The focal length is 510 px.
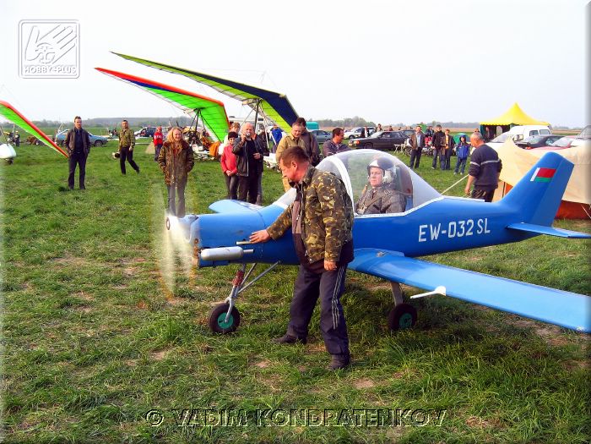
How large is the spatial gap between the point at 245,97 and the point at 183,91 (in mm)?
3030

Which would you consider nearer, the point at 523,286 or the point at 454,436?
the point at 454,436

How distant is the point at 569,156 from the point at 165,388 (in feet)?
33.8

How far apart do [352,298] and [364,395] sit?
2250 mm

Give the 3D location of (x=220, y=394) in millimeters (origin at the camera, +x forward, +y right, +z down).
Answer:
(3807, -562, 1295)

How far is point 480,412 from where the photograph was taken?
361cm

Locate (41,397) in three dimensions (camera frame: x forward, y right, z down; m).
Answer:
(3.71, -1.86, 1.28)

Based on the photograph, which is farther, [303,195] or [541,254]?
[541,254]

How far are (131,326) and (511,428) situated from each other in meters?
3.58

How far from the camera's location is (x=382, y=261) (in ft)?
16.5

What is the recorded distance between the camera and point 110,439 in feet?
10.7

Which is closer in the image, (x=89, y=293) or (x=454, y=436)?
(x=454, y=436)

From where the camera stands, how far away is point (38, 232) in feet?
30.0

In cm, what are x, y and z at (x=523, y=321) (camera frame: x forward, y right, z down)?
(557, 250, 110)

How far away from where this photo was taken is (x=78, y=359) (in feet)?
14.2

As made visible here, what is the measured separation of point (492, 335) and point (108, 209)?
9.19 meters

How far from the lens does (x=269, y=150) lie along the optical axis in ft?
78.0

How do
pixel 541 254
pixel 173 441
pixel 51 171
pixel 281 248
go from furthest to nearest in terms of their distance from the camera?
pixel 51 171 > pixel 541 254 > pixel 281 248 > pixel 173 441

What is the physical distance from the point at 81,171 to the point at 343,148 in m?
9.45

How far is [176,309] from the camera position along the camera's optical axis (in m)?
5.67

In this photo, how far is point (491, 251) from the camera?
332 inches

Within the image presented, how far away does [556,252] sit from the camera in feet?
27.3

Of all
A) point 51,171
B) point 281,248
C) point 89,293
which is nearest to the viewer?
point 281,248
